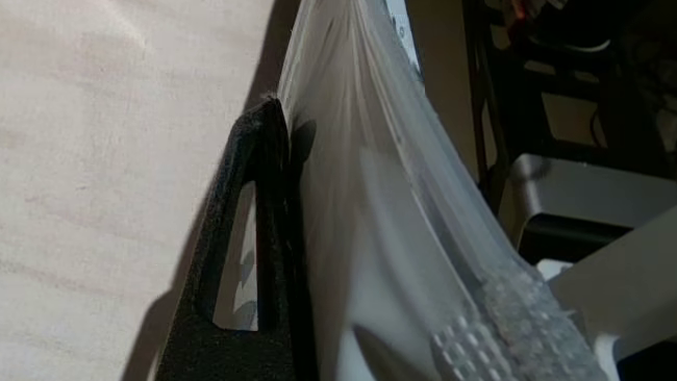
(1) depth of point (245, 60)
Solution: 9.5 inches
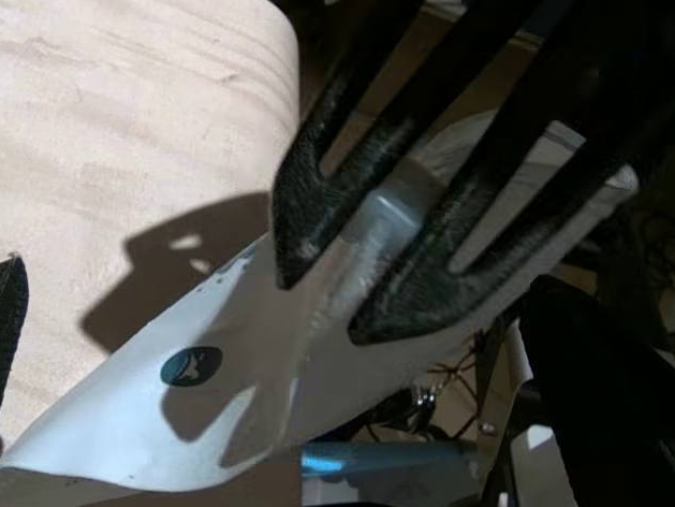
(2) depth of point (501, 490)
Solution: 19.2 inches
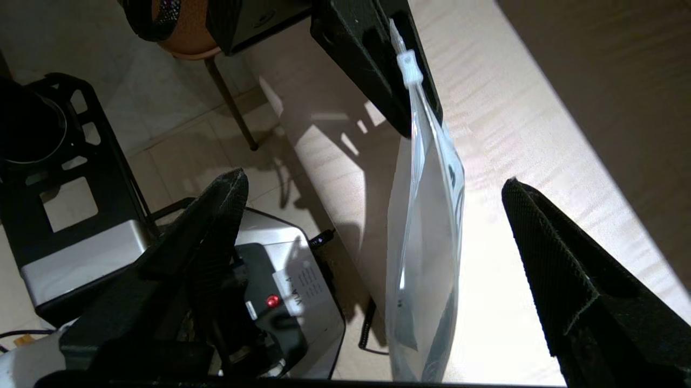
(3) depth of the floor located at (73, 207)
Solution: 17.5 inches
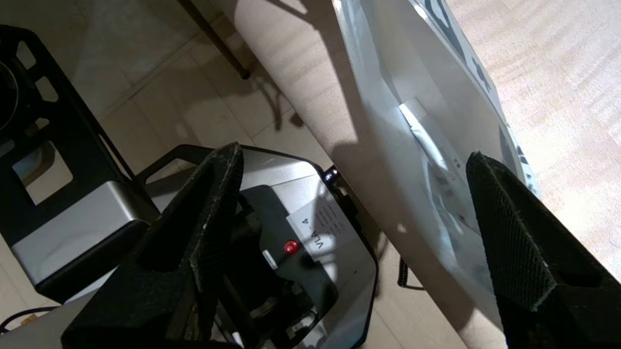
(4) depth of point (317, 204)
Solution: 30.0 inches
